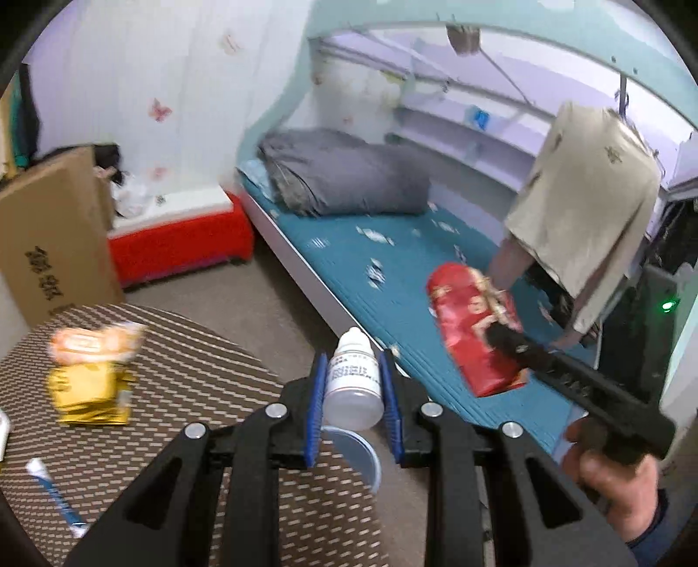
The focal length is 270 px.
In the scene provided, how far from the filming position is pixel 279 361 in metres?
1.068

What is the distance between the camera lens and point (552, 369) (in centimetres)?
12.0

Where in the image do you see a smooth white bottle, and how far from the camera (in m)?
(353,384), 0.095 m

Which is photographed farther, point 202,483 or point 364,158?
point 364,158

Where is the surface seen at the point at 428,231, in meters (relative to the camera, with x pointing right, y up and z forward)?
(0.411, 0.316, 1.364)

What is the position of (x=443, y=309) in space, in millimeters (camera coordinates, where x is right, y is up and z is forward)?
(77, -16, 213)

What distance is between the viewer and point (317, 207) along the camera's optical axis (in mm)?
1114

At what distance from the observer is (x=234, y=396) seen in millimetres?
232

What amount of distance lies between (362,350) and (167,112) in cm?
156.3

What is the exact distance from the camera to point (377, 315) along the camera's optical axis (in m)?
0.780

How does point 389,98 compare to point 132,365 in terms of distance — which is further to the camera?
point 389,98

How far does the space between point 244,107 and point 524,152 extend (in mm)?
1605

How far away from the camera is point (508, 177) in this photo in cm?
126.3

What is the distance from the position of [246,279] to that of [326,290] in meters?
0.722

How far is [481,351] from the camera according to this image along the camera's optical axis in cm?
18.2

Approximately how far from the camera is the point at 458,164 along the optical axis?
152.3 cm

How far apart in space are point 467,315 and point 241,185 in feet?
5.085

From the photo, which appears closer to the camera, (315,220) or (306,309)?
(315,220)
